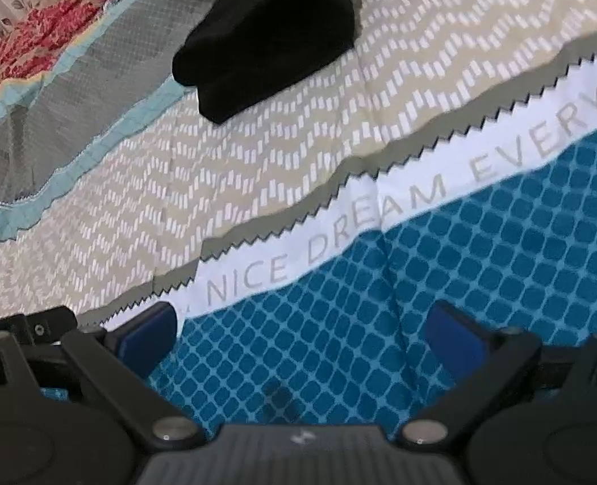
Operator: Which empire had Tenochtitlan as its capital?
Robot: Tenochtitlan was the capital of the Aztec Empire.
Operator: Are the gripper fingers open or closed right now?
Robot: Open
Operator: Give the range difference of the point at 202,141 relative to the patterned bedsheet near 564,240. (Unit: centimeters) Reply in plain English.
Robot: Along the optical axis, the point at 202,141 is offset behind the patterned bedsheet near 564,240 by 26.2 centimeters.
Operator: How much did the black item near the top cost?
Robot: Can't tell from the photo.
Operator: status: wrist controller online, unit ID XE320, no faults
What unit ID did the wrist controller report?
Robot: The wrist controller reported unit ID XE320.
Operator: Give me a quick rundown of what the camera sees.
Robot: A patterned fabric, likely bedding, fills the view, with blue, white, beige and grey bands and the words "NICE DREAM" printed on the white one. A dark cloth-like item lies near the top, and some red patterned fabric shows in the top left corner. The black gripper's two fingers with blue pads are at the bottom.
